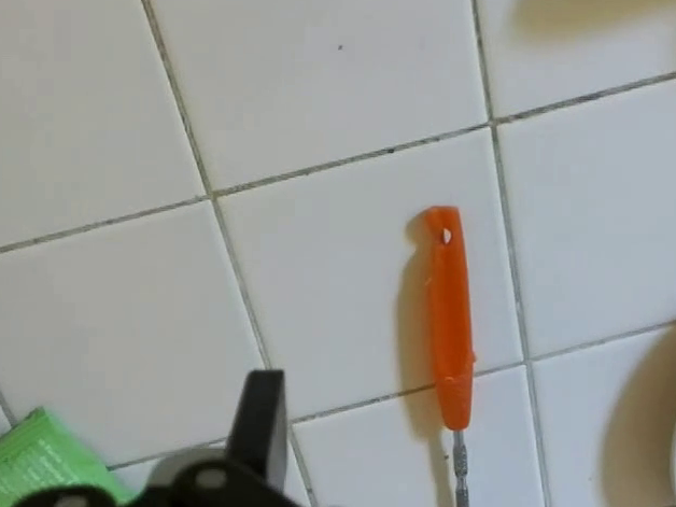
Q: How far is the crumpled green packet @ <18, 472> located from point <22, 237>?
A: 10.0 centimetres
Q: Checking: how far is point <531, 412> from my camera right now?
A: 36.0 centimetres
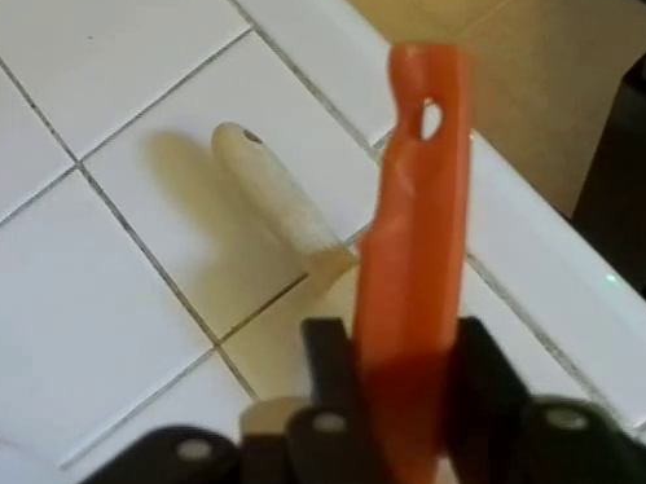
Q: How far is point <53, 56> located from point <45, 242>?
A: 9.7 centimetres
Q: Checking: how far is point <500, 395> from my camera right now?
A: 14.1 centimetres
